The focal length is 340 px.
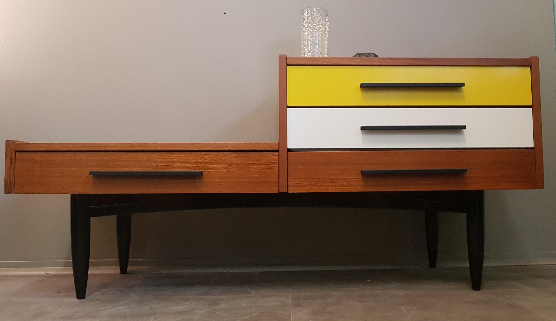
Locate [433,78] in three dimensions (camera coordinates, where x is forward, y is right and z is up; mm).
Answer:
(919, 425, 223)

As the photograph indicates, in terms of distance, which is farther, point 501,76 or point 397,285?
point 397,285

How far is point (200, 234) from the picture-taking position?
1351 mm

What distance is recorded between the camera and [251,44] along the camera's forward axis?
1384mm

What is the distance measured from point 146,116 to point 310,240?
83 cm

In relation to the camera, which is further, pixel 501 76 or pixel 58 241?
pixel 58 241

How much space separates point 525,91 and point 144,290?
1264 mm

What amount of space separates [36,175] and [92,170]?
0.15 m

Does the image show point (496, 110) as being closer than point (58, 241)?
Yes

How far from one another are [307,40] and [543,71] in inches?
40.9

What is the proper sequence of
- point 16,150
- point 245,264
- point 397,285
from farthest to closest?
point 245,264, point 397,285, point 16,150

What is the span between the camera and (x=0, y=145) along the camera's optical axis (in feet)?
4.42

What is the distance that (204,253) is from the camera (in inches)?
52.8

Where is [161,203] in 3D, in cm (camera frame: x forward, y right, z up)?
(104, -36, -13)

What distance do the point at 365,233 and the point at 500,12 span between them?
110cm

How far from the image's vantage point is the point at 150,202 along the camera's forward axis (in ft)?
3.37

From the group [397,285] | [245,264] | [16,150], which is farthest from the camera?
[245,264]

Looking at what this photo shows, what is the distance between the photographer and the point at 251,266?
4.37 ft

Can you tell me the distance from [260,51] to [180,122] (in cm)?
43

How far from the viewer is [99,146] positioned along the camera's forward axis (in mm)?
867

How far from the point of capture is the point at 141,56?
1376 millimetres

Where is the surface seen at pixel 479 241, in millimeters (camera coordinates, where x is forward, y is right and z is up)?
(1012, 604, -244)

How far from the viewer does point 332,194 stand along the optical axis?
1065 millimetres
